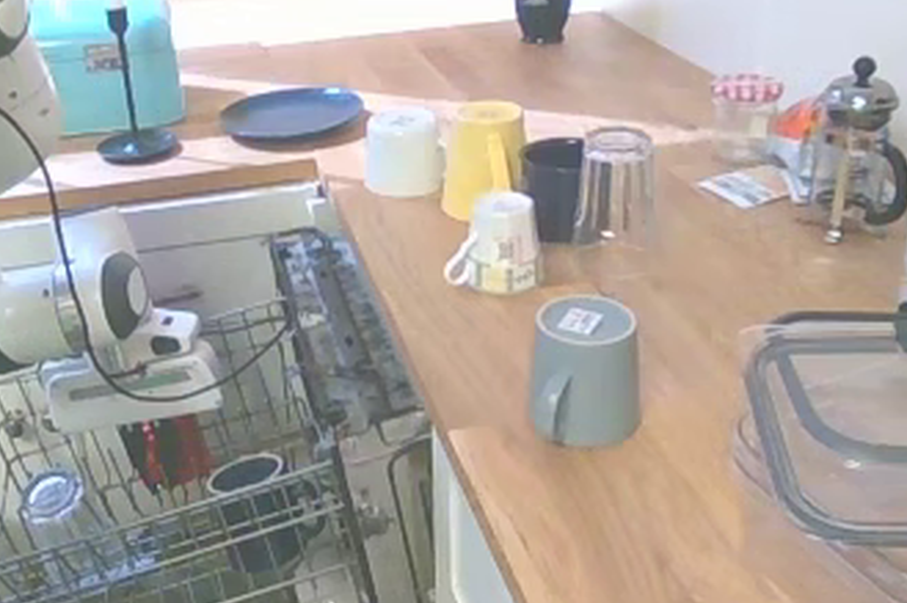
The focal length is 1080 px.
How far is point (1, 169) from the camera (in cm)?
93.5
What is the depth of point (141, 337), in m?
1.166
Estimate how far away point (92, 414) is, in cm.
121.7
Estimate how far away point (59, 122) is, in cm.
92.9
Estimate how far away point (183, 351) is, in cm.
118.1
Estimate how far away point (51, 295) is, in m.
1.051
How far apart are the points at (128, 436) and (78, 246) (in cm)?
26.3
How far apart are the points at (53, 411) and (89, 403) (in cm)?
4.4
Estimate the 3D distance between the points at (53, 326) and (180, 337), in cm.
16.0
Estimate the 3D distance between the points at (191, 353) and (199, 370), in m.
0.021
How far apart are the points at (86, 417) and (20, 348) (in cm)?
19.6
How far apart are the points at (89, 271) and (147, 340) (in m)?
0.137
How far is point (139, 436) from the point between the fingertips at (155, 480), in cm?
6.4
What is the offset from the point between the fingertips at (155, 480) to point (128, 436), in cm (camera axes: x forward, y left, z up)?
-2.8, 2.6, 5.8
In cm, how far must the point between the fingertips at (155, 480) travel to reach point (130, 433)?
7.2
